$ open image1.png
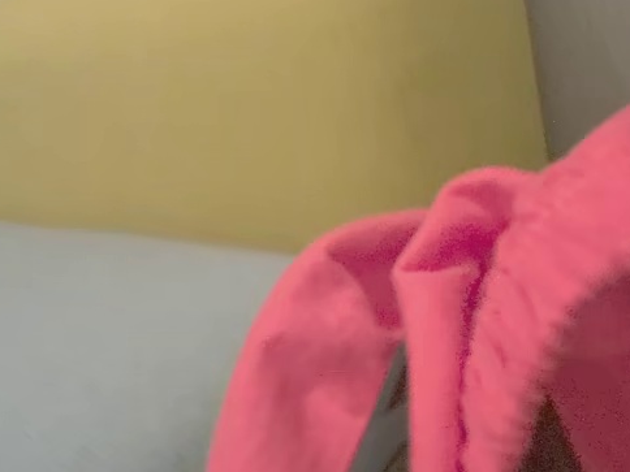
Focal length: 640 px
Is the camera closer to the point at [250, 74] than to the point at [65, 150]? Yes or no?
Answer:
yes
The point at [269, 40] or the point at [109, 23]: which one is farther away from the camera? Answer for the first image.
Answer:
Comparing how far the point at [269, 40] and the point at [109, 23] are from the camera, the farther is the point at [109, 23].
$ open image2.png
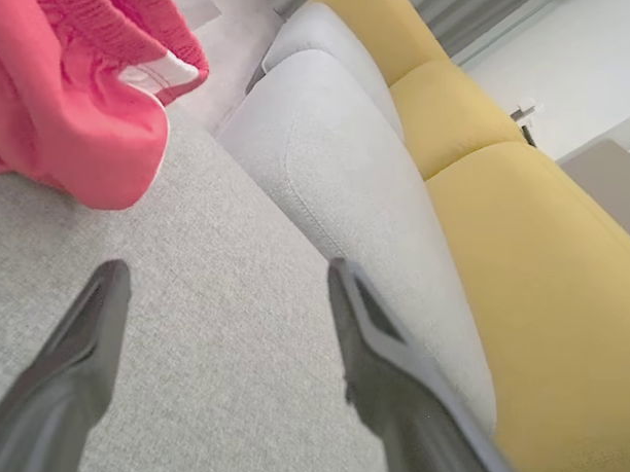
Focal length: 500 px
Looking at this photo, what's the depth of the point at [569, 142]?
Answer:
The distance from the camera to the point at [569, 142] is 78.4 inches.
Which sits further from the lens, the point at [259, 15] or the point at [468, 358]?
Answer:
Between the point at [468, 358] and the point at [259, 15], the greater distance from the camera belongs to the point at [259, 15].
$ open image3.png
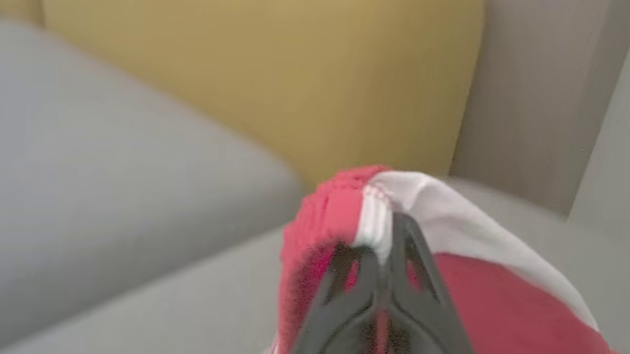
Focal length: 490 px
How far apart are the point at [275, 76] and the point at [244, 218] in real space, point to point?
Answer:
A straight line from the point at [275, 76] to the point at [244, 218] would be 10.5 inches long.
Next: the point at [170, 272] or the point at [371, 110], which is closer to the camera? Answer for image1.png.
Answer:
Of the two, the point at [170, 272] and the point at [371, 110], the one nearest the camera is the point at [371, 110].
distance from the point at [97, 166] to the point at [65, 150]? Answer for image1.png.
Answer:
A string stretched from the point at [97, 166] to the point at [65, 150] would measure 2.8 inches.
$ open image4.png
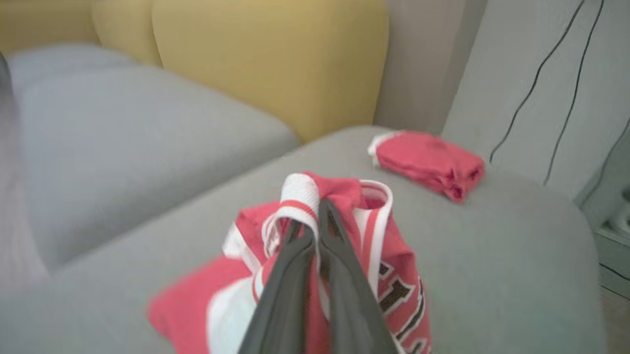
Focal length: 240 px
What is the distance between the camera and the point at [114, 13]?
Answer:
Judging by eye, the point at [114, 13] is 54.2 inches from the camera.
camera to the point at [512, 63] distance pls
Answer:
From the viewpoint of this photo, the point at [512, 63] is 30.7 inches away.
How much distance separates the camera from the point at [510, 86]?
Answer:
From the viewpoint of this photo, the point at [510, 86] is 31.8 inches away.
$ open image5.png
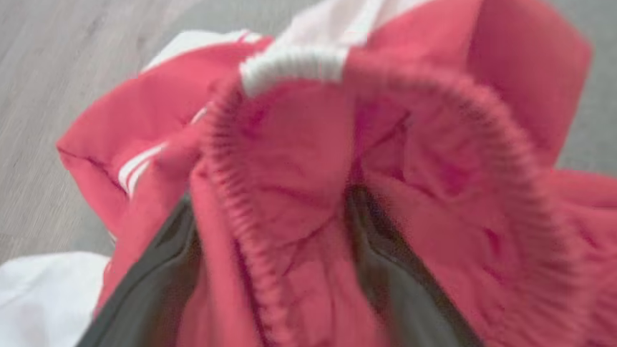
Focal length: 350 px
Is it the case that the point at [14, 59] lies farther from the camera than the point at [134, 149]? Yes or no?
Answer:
yes
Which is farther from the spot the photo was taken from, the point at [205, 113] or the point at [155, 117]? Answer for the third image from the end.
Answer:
Of the point at [205, 113] and the point at [155, 117], the more remote from the camera is the point at [205, 113].
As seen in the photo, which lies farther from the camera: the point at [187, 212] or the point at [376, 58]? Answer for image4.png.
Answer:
Seen from the camera, of the point at [187, 212] and the point at [376, 58] the further one is the point at [376, 58].
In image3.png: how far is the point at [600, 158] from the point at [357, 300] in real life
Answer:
distance from the point at [357, 300] to the point at [600, 158] is roughly 43.1 inches
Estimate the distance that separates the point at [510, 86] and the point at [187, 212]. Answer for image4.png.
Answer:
The 3D distance between the point at [510, 86] and the point at [187, 212] comes to 41.3 inches.
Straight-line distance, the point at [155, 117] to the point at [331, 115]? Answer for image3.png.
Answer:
In the real scene, the point at [155, 117] and the point at [331, 115] are separated by 10.5 inches, point to point.
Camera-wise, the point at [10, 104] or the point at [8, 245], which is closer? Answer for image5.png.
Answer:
Of the two, the point at [10, 104] and the point at [8, 245], the one nearest the camera is the point at [8, 245].
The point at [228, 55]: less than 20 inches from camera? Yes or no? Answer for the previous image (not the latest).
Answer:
no
